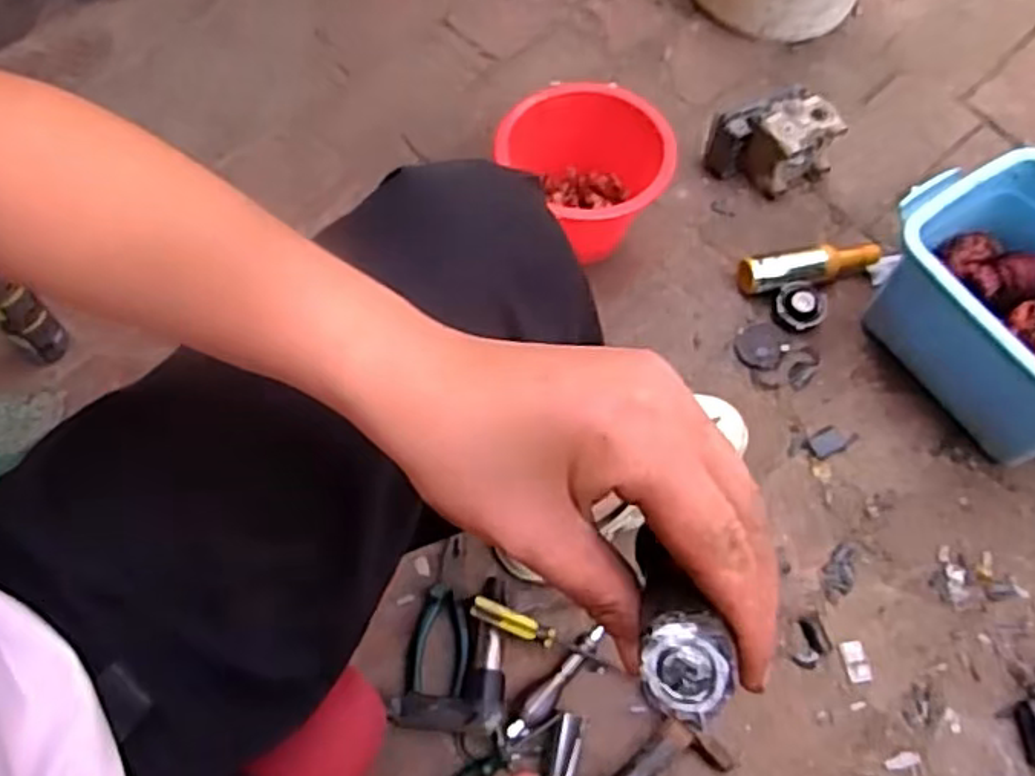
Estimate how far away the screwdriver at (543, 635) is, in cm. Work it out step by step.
Edges: (469, 613), (602, 647)
Real size parallel to the image plane ≈ 12.4 cm
Size in pixels = sqrt((602 - 469)^2 + (647 - 613)^2) = 137 px
Focal length ≈ 850 px
Depth = focal length * real size / size in pixels = 850 * 12.4 / 137 = 76.9 cm
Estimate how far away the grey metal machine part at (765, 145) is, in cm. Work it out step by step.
Edges: (707, 135), (844, 135)
Real size parallel to the image plane ≈ 15.2 cm
Size in pixels = 844 - 707 = 137 px
Depth = focal length * real size / size in pixels = 850 * 15.2 / 137 = 94.3 cm
